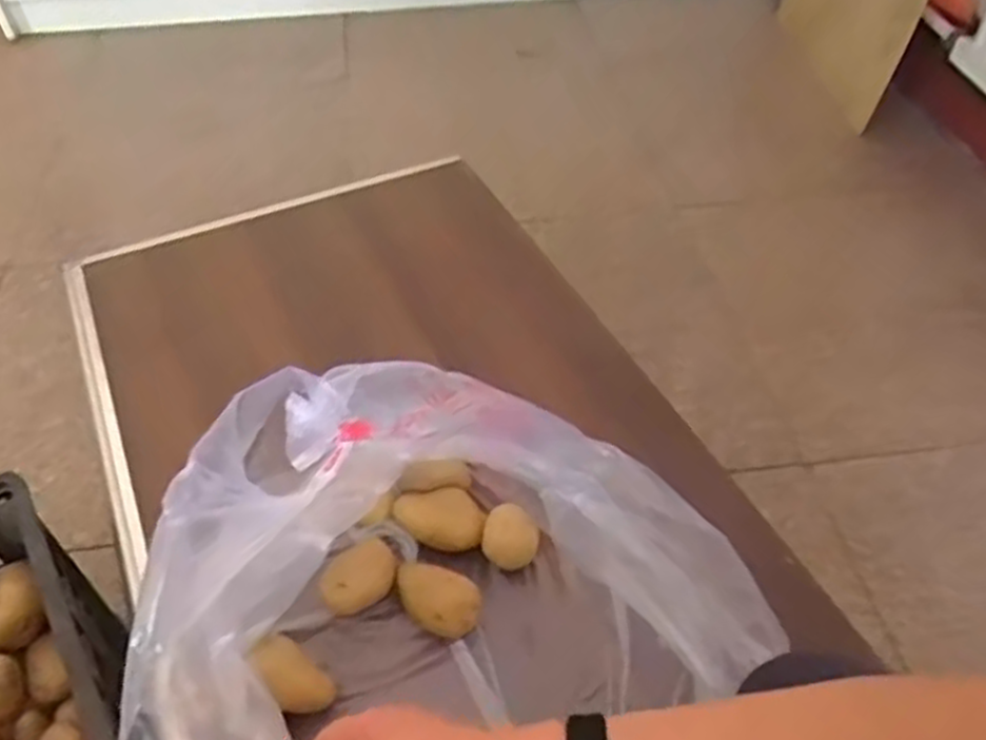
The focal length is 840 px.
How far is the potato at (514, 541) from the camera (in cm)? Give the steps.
Endpoints: (511, 503), (511, 571)
Real span ≈ 6.0 cm
Span in pixels = 571 − 503 = 68 px
Depth = focal length × real span ÷ span in pixels = 840 × 6.0 ÷ 68 = 74.1 cm
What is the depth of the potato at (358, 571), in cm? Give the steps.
Endpoints: (322, 599), (396, 556)
Real span ≈ 7.3 cm
Span in pixels = √((396 − 322)² + (599 − 556)²) = 86 px
Depth = focal length × real span ÷ span in pixels = 840 × 7.3 ÷ 86 = 71.3 cm
